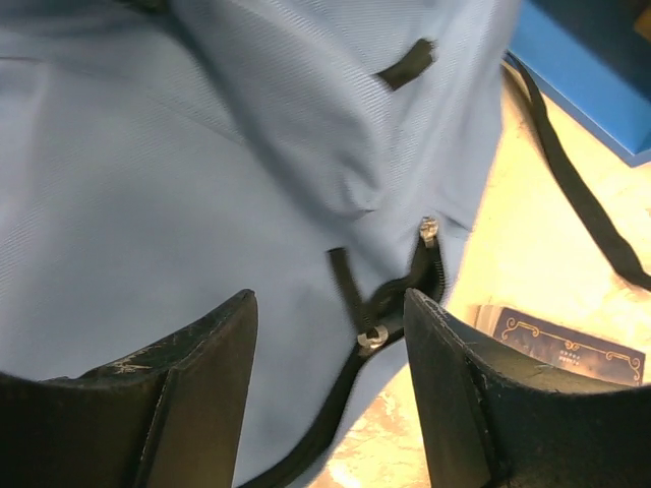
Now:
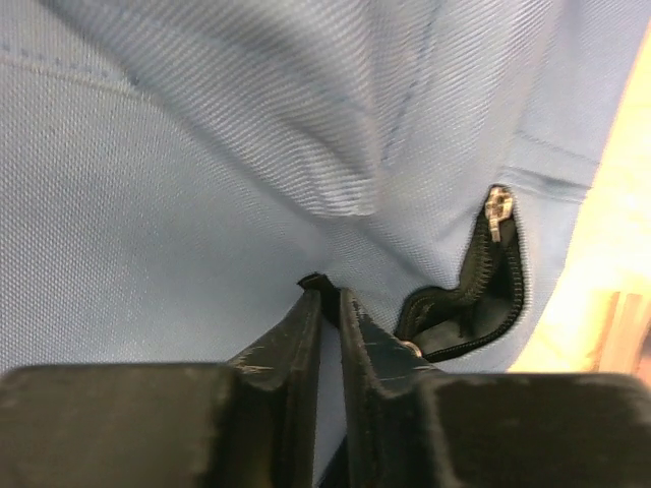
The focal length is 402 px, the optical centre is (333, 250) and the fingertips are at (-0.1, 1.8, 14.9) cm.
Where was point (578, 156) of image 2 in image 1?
[465, 210]
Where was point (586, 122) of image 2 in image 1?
[469, 191]
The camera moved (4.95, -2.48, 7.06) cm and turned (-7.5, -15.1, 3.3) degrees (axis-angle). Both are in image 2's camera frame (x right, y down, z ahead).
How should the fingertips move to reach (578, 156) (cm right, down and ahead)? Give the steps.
Match in image 1: (465, 210)
Lens distortion: too large to triangulate
Depth ~ 18.4 cm
Right of the camera ~ 11.4 cm
Down from the camera ~ -4.4 cm
Offset = (right, down, depth) - fingertips = (11.4, -4.4, 18.4) - (-0.1, 1.8, 14.9) = (11.5, -6.2, 3.5) cm
Is that point where the fingertips would close? no
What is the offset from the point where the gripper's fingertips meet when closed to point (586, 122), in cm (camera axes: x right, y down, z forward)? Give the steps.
Match in image 1: (469, 191)
Lens distortion: small, but there's too little parallax to triangulate reliably
Depth ~ 17.8 cm
Right of the camera ~ 11.4 cm
Down from the camera ~ -5.8 cm
Offset = (right, down, depth) - fingertips = (11.4, -5.8, 17.8) - (-0.1, 1.8, 14.9) = (11.5, -7.6, 2.9) cm
Is that point where the fingertips would close? no
